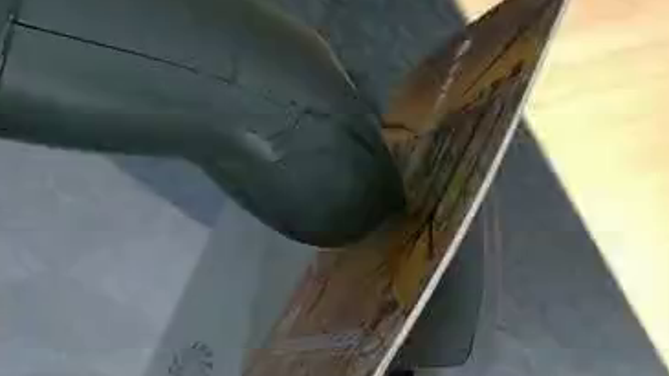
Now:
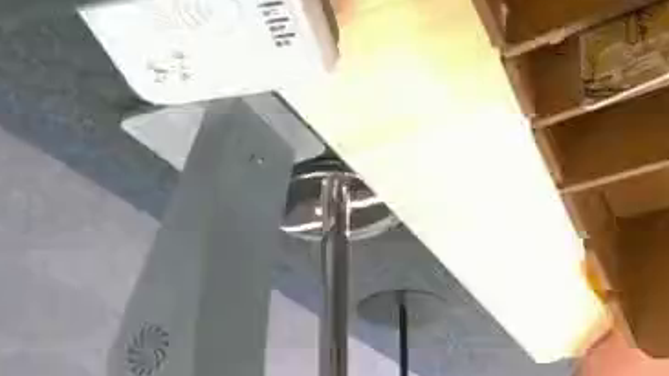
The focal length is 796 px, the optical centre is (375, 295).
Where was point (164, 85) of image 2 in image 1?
out of view
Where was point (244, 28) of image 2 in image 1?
out of view
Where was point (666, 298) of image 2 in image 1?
out of view
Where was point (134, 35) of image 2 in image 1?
out of view
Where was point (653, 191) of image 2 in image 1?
out of view
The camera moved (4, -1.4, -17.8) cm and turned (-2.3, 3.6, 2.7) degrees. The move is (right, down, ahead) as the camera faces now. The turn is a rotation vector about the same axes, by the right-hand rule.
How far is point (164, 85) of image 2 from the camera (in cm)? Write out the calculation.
In image 1: out of view, so can't triangulate
Depth ≈ 31.4 cm
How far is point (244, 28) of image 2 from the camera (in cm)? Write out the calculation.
In image 1: out of view, so can't triangulate
Depth ≈ 28.6 cm
